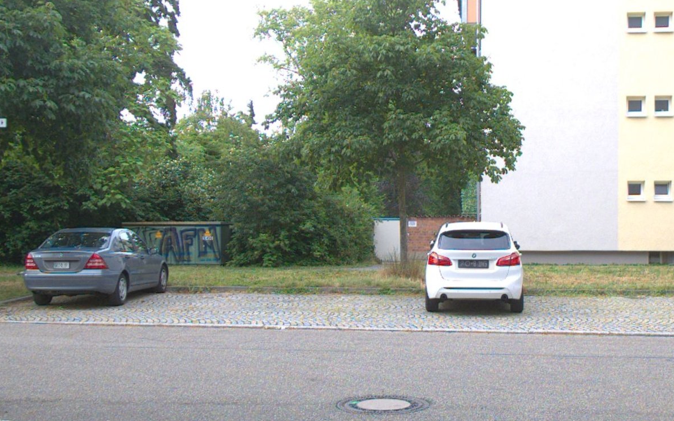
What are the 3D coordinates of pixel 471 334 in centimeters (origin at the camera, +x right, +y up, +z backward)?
(194, -170, -1306)

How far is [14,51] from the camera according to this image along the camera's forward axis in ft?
63.1

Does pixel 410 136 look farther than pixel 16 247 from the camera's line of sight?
No

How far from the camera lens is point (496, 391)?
308 inches

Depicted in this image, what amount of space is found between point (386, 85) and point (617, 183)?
44.7ft

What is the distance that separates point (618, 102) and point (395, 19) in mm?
12451

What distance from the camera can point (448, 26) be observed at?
867 inches

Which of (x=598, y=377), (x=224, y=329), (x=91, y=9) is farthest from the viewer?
(x=91, y=9)

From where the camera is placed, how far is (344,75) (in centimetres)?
2035

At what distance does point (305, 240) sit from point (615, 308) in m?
14.6

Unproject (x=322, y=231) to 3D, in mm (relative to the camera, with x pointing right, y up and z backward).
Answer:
(-454, -643, -30098)

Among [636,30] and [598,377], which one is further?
[636,30]

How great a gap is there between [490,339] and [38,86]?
10.2m

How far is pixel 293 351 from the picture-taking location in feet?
34.3

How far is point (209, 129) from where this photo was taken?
62.3 meters

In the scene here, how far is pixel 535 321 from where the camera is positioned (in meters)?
14.9

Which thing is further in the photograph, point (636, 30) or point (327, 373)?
point (636, 30)

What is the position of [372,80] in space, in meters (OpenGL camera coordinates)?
(0.80, 2.81, -20.70)

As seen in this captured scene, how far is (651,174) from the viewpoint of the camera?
3063 centimetres

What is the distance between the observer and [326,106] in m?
20.9

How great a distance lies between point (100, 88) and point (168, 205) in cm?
1395

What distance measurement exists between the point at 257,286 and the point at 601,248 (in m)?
15.0

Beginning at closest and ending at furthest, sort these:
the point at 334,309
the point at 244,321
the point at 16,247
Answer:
the point at 244,321
the point at 334,309
the point at 16,247
